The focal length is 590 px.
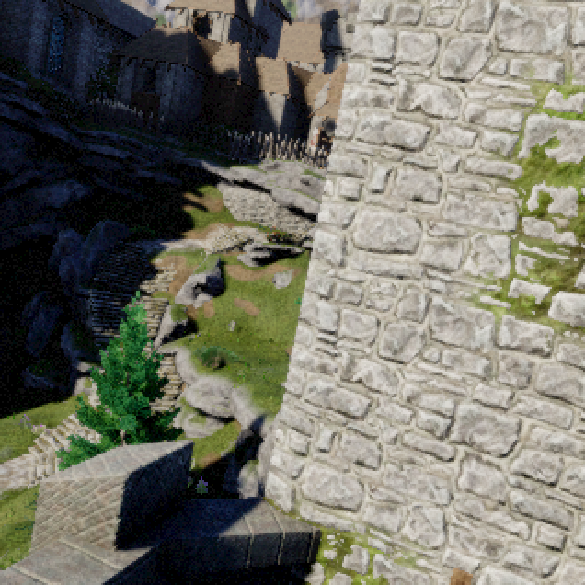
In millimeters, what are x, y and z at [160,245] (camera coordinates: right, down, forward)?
(-8149, -2977, 38743)

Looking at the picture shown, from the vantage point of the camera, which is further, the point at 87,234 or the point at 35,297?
the point at 87,234

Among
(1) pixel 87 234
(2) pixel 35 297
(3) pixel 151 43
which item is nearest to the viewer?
(2) pixel 35 297

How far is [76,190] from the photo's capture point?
39516 millimetres

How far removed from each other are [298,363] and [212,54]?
156 ft

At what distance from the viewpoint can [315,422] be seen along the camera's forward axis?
27.0ft

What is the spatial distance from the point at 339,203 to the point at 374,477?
12.3ft

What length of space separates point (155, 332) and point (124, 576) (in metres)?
26.0

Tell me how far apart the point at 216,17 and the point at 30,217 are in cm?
2556

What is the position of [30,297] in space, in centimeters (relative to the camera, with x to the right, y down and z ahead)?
(-1570, 30, 3784)

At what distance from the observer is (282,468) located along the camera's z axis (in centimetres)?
856

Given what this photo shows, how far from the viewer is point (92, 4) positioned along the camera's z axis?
139 feet

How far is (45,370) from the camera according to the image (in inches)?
1245

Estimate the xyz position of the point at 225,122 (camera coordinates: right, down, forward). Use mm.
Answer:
(-5226, -13956, 49407)

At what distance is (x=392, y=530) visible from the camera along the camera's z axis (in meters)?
7.81

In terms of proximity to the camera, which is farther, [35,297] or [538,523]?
[35,297]

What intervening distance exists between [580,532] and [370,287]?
156 inches

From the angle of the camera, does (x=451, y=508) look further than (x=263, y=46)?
No

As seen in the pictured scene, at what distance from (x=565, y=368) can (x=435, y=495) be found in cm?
238

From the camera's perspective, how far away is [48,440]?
1018 inches

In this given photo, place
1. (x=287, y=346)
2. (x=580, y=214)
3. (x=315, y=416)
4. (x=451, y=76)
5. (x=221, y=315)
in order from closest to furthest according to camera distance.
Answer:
(x=580, y=214) < (x=451, y=76) < (x=315, y=416) < (x=287, y=346) < (x=221, y=315)

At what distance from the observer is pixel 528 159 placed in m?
6.80

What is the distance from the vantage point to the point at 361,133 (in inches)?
303
